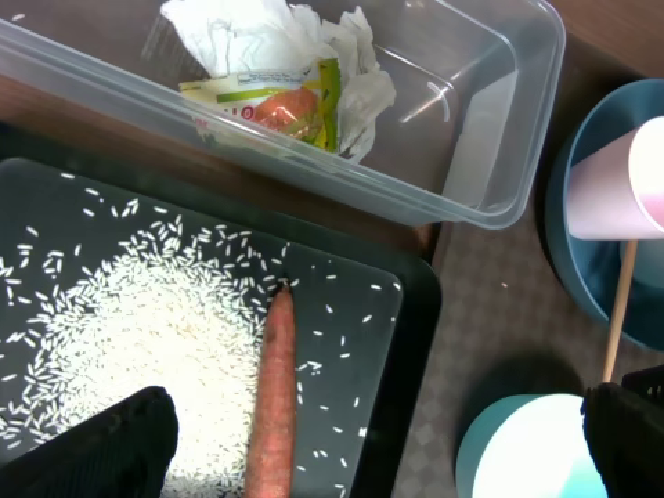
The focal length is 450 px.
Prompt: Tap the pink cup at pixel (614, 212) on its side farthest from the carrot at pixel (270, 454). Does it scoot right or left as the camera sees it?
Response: left

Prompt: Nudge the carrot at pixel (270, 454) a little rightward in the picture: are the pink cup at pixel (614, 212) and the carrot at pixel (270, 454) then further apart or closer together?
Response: closer together

